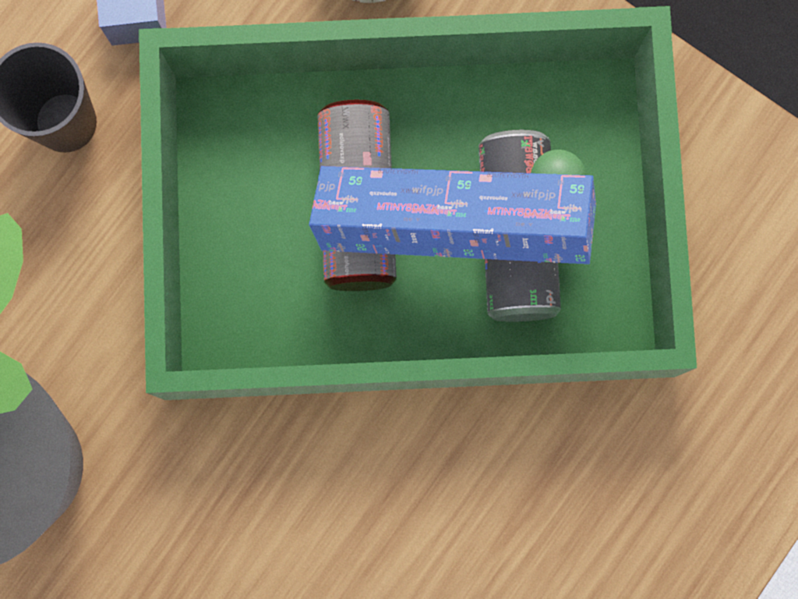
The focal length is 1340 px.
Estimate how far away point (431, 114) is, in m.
1.024
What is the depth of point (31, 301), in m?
1.007
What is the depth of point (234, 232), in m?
1.012
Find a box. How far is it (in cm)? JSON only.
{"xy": [455, 214], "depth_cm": 89.6}
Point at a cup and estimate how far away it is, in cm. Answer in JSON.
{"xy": [46, 97], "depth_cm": 102.0}
